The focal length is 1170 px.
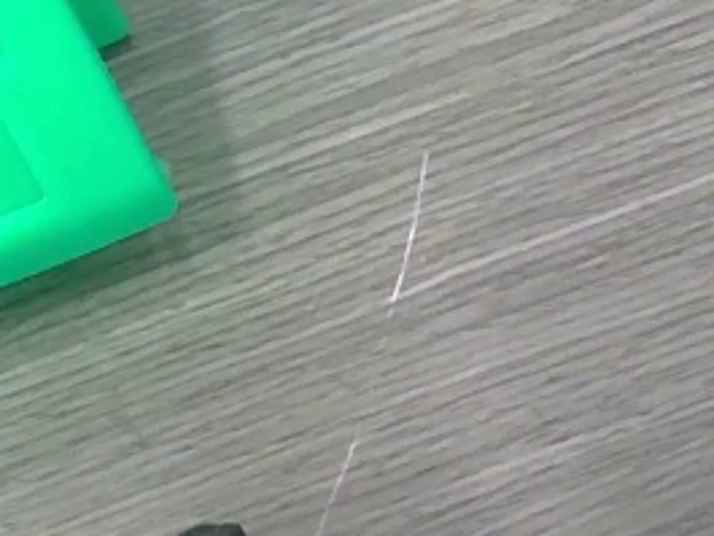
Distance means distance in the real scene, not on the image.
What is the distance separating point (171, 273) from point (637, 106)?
0.085 m

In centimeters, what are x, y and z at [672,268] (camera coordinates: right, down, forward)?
(5.2, 0.0, 18.9)

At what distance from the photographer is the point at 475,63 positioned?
0.706 feet

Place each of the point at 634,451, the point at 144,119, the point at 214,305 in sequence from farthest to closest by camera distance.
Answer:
the point at 144,119 > the point at 214,305 > the point at 634,451

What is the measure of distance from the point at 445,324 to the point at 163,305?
0.048 m

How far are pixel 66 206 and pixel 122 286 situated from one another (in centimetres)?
3.3

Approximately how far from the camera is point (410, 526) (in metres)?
0.179

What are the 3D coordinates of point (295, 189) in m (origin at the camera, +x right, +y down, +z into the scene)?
(-0.010, -0.013, 0.211)

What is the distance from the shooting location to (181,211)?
0.704ft

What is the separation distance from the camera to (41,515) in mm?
194

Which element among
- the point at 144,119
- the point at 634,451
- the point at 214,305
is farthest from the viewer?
the point at 144,119

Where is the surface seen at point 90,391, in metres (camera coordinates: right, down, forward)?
(-0.042, 0.021, 0.202)

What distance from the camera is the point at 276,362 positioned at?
0.646 feet

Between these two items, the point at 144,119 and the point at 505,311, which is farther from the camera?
the point at 144,119

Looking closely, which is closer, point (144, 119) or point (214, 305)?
point (214, 305)

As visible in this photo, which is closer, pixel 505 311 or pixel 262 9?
pixel 505 311

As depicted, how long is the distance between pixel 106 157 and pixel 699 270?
0.092 metres

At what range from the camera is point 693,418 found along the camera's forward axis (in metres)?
0.176

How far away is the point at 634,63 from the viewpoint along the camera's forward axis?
208mm

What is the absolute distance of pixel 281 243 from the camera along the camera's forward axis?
0.679ft

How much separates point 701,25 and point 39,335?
0.127 metres

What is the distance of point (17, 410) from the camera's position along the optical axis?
204 millimetres

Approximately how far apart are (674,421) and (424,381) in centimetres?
4.1
